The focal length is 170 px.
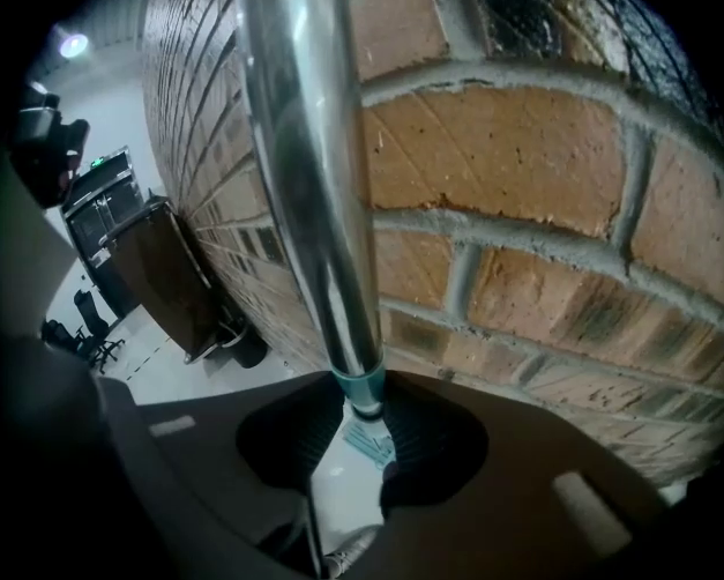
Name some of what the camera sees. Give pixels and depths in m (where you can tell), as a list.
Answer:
- brick wall (551, 170)
- mop handle (306, 170): 0.036 m

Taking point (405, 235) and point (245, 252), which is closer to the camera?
point (405, 235)

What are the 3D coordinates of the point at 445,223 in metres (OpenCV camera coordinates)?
(0.038, -0.030, 0.072)

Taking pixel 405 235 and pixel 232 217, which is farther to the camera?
pixel 232 217

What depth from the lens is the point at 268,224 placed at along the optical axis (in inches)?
6.52

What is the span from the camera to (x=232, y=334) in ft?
3.044

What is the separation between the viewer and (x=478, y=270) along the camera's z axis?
0.245 ft

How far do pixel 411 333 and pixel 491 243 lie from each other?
0.091 metres

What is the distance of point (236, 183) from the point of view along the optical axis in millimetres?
159

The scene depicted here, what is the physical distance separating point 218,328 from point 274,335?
67.3cm

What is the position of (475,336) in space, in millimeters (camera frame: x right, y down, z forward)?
(72, 30, 98)

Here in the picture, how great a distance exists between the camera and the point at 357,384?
7.9 cm

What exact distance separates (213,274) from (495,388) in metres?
1.653

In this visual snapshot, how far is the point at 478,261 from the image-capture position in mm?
72

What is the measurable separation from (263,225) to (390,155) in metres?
0.164

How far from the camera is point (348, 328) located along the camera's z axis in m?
0.061

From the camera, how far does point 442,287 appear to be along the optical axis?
0.304ft

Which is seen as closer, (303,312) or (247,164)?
(247,164)
